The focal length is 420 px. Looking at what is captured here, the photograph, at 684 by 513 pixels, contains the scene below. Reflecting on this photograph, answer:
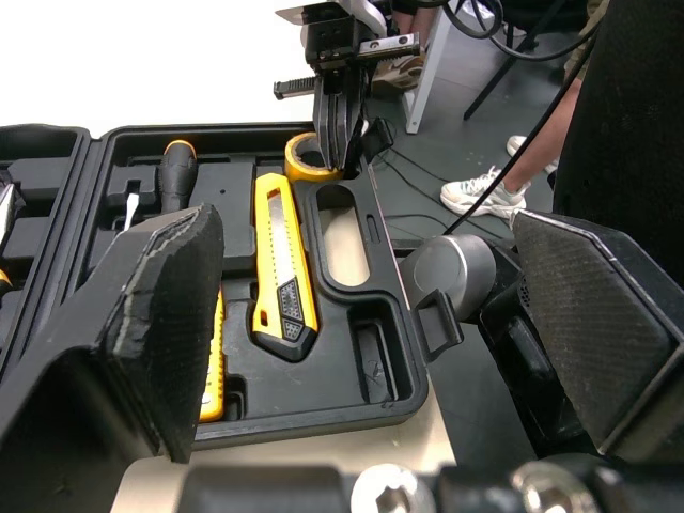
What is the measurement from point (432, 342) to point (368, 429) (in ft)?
0.181

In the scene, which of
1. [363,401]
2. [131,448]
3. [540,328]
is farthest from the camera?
[363,401]

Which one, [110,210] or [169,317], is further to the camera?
[110,210]

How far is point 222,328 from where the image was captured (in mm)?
228

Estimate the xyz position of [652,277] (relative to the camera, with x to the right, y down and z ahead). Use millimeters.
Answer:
(49, 4, 65)

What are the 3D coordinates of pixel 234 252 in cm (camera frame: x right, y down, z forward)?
(-6.5, -0.1, 25.6)

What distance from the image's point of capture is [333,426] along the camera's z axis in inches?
7.67

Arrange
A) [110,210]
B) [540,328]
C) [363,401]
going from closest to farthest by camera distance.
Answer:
[540,328] < [363,401] < [110,210]

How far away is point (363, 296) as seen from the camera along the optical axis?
24.5 centimetres

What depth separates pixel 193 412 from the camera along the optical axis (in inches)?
2.99

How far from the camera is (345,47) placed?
0.869ft

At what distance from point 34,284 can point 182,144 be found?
0.137 m

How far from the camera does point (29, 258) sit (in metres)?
0.238

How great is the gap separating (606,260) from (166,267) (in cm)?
7.1

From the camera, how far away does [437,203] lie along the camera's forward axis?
4.729ft

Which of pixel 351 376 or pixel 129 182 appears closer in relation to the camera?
pixel 351 376

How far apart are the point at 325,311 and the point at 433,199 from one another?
1279 millimetres

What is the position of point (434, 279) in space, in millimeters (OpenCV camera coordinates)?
(99, 26, 451)

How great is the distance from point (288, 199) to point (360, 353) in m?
0.119

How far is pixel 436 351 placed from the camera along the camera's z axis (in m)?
0.214

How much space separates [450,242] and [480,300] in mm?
68

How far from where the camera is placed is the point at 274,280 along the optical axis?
25.0cm

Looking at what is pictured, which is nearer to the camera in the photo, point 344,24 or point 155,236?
point 155,236
